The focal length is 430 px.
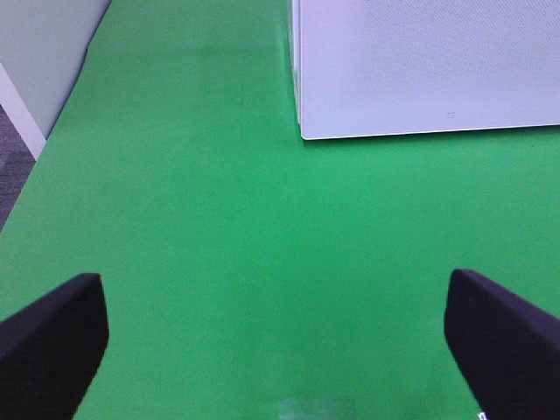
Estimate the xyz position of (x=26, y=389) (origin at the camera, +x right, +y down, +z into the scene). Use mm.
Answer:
(-49, 39, 84)

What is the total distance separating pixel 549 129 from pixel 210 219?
441 millimetres

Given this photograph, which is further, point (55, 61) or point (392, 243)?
point (55, 61)

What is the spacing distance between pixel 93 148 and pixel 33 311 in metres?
0.524

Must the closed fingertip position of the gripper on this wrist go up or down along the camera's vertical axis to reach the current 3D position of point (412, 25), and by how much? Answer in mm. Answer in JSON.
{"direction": "up", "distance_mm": 202}

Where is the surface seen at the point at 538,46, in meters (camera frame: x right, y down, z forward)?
(0.280, -0.155, 0.469)

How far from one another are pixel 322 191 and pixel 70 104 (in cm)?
41.1

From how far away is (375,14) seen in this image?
43.7cm

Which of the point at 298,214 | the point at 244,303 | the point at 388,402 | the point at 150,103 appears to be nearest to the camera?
the point at 388,402

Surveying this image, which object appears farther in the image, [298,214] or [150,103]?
[150,103]

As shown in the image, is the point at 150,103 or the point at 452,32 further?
the point at 150,103

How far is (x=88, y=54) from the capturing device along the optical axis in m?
0.750

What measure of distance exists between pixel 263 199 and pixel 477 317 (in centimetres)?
39.6

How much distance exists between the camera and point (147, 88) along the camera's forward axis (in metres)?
0.669

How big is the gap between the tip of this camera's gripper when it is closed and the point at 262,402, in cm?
26.2

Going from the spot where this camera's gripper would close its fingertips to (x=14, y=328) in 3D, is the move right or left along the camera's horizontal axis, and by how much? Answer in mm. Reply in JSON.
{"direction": "left", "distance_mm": 52}

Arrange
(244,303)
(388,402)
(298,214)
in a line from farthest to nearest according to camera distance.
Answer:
(298,214) → (244,303) → (388,402)

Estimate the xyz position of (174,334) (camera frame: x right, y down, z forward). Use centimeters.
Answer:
(-9.3, 12.8, 38.8)

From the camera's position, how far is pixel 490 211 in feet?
1.536

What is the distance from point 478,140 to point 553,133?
0.315 ft

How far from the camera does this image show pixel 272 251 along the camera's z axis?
1.460 feet

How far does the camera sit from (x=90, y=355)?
0.363ft

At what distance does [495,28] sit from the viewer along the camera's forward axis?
0.453 meters

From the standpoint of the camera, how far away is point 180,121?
23.92 inches

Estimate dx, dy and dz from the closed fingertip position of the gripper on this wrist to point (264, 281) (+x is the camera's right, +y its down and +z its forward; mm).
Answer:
(-13, 57, 301)

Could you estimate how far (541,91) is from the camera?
20.09 inches

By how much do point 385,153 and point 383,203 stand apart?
84 mm
